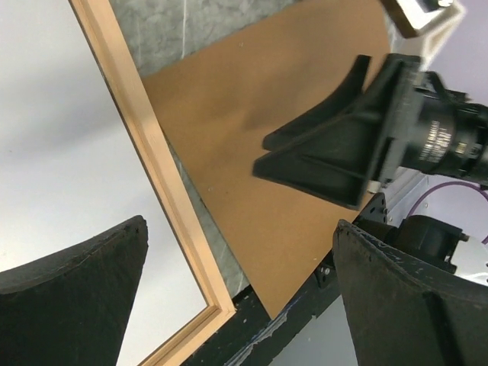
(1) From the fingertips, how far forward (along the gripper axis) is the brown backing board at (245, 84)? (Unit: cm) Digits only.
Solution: 22
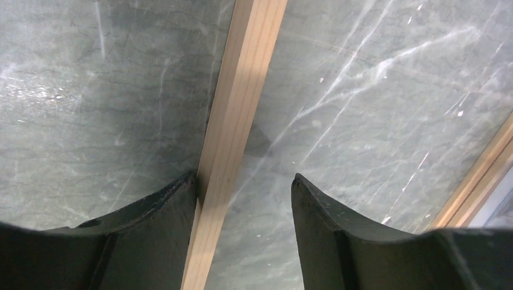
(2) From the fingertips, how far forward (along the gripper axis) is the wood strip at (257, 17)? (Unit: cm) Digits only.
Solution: 3
